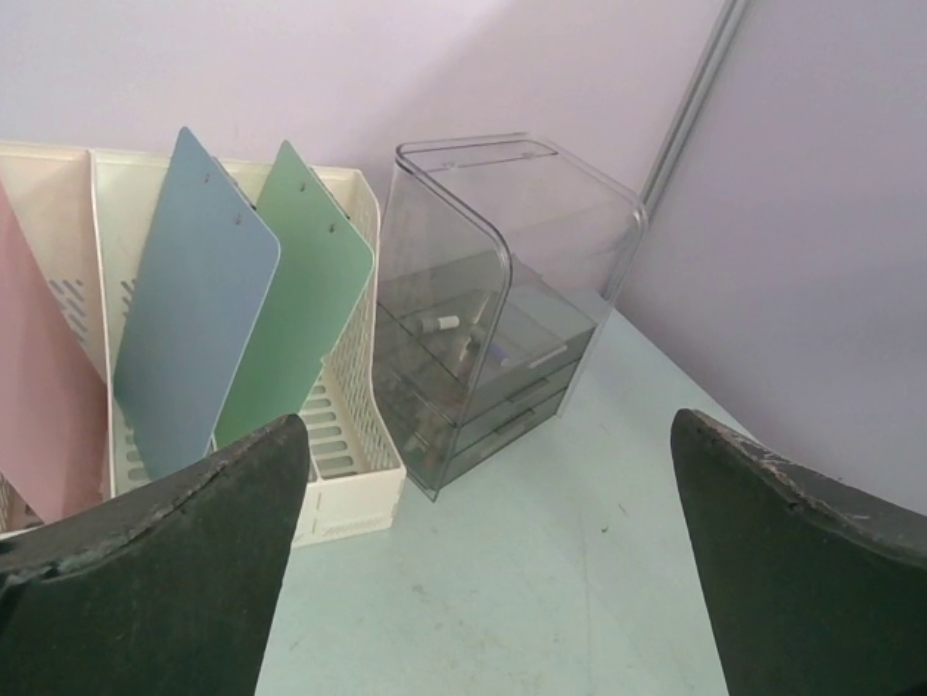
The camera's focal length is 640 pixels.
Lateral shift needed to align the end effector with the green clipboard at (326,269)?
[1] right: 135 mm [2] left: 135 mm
2
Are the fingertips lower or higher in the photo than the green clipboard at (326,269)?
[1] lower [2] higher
1
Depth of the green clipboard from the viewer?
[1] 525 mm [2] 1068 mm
1
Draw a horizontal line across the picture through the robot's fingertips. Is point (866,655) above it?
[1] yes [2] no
2
